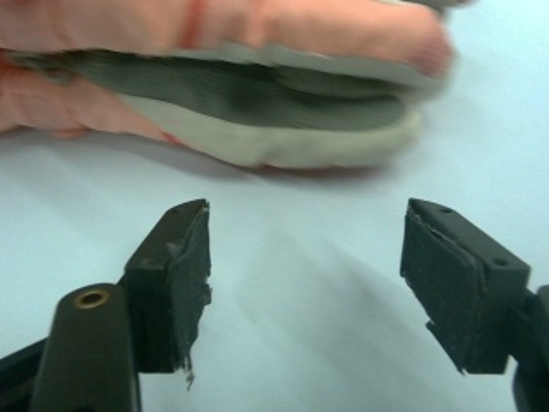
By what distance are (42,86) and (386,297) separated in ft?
0.46

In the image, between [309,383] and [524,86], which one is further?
[524,86]

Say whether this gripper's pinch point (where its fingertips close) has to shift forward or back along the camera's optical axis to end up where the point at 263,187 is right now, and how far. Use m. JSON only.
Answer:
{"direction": "forward", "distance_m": 0.035}

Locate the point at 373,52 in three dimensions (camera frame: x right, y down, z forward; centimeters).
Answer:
(2.9, -4.6, 11.1)

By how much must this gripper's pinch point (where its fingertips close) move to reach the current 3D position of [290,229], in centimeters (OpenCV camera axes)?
(-0.3, 0.2, 2.6)

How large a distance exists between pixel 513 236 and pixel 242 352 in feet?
0.35

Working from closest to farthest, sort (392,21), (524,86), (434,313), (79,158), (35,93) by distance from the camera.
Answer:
(434,313), (392,21), (35,93), (79,158), (524,86)

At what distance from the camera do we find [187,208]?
0.09 m

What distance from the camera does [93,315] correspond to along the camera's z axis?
5.9 cm

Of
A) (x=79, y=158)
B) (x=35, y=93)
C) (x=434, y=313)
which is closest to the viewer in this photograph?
(x=434, y=313)

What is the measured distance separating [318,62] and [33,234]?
4.56 inches

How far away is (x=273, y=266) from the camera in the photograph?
0.13 m

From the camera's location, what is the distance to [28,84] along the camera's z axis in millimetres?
127

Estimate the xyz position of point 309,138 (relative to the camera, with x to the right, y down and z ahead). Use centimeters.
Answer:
(1.2, -2.4, 13.0)

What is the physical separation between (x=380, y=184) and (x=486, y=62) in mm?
98

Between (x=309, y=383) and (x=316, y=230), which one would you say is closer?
(x=309, y=383)

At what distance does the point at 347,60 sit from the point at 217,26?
3.9 centimetres

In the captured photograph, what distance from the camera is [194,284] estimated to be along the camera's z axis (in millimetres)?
83

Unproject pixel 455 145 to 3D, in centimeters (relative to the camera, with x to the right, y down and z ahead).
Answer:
(7.8, -2.6, 16.0)

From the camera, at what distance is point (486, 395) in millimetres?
111

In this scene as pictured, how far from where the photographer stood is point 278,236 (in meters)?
0.14

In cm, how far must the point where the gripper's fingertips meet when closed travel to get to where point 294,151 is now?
3.3

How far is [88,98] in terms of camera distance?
0.13 metres

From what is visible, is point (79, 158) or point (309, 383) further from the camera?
point (79, 158)

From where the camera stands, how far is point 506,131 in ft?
0.54

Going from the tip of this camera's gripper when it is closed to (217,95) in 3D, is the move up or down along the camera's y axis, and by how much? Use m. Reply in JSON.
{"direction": "up", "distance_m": 0.045}

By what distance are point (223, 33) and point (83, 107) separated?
0.204 ft
